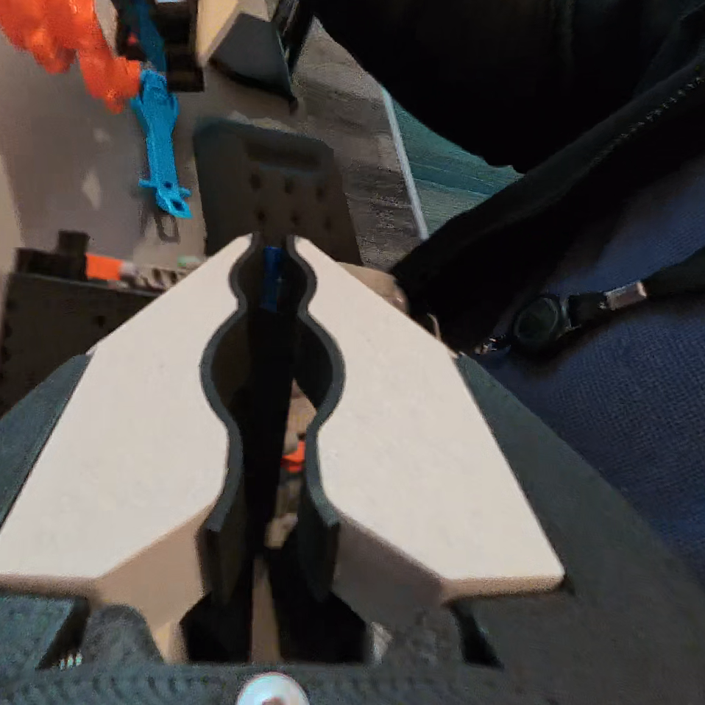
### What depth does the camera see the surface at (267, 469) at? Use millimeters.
222 millimeters

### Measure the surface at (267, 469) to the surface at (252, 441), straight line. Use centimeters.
4.1 centimeters

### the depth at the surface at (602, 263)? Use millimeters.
342 millimeters

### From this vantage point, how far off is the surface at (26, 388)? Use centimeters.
21.9 centimeters

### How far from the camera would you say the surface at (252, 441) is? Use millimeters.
184 millimeters

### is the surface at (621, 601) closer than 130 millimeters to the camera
yes

